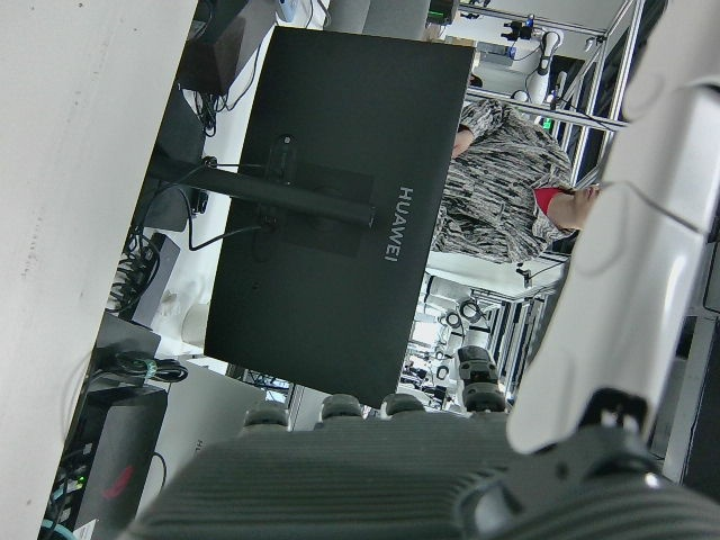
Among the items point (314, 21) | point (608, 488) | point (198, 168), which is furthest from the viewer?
point (314, 21)

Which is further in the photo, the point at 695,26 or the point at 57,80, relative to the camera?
the point at 57,80

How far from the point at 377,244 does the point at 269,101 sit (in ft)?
0.921

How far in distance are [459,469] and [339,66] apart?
0.761 m

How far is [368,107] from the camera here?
754mm

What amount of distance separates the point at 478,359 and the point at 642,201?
11.8 centimetres

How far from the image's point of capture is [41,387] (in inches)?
20.71

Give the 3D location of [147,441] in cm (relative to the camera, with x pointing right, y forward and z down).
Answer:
(-34.3, 83.6, 26.9)

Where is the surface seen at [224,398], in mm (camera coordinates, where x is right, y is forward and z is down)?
(-241, 918, 220)

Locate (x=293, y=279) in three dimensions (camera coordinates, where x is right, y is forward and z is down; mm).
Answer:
(-102, 778, 9)

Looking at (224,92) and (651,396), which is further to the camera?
(224,92)

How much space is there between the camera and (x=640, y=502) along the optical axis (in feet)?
0.229

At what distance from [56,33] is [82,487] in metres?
0.560

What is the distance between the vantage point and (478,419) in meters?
0.105

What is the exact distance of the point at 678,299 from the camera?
79 mm

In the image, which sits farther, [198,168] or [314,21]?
[314,21]

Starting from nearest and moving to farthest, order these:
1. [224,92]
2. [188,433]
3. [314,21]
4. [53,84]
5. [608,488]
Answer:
[608,488]
[53,84]
[224,92]
[188,433]
[314,21]

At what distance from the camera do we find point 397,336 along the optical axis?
29.18 inches

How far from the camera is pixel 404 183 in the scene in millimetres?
738

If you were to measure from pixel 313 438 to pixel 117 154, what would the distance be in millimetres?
539

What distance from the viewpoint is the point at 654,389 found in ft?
0.254

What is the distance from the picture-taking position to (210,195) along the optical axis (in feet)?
3.053

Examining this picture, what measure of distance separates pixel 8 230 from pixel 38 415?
20.7cm
